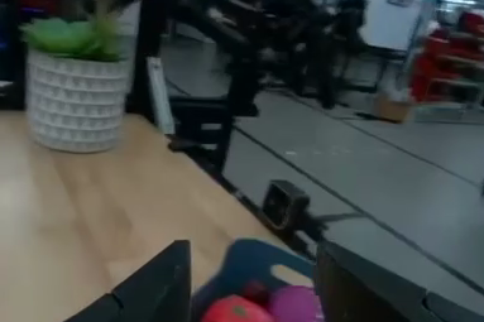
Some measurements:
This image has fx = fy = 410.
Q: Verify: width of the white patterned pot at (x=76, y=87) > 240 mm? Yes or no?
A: No.
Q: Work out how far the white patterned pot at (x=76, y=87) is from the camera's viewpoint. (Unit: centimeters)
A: 51.9 cm.
